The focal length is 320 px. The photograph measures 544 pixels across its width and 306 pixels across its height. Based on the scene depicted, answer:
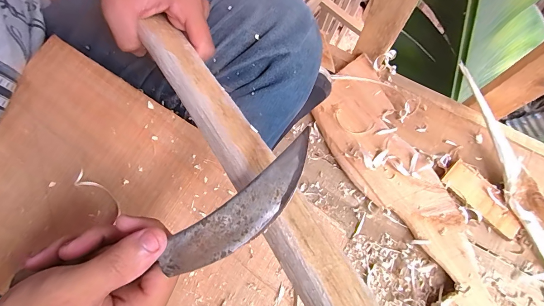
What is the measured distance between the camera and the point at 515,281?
0.429 meters

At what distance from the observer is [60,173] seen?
27.3cm

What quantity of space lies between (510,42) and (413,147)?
657mm

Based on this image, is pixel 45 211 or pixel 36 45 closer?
pixel 45 211

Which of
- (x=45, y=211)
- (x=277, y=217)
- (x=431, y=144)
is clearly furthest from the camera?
(x=431, y=144)

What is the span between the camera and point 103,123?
28.1cm

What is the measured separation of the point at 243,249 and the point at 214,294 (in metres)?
0.044

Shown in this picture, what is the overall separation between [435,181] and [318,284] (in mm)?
382

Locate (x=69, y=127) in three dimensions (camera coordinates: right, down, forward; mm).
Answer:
(-176, -22, 278)

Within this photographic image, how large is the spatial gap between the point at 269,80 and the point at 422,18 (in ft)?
2.585

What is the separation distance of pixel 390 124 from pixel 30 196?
45.7 cm

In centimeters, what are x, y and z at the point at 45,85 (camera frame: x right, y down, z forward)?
(-19.9, -5.9, 28.1)

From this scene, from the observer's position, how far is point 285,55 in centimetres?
28.9

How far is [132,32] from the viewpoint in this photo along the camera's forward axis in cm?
25.8

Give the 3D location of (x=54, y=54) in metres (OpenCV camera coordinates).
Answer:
(-0.194, -0.088, 0.285)

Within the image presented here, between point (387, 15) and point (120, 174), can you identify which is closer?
point (120, 174)

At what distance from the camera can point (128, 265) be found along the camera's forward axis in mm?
160

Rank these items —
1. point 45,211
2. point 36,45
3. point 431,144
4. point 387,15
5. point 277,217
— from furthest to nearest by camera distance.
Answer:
point 431,144, point 387,15, point 36,45, point 45,211, point 277,217

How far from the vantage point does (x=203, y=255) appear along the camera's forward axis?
167 millimetres

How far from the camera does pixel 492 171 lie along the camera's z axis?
0.475m

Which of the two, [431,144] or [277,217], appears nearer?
[277,217]

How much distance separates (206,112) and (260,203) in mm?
76

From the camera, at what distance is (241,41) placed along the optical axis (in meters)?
0.292
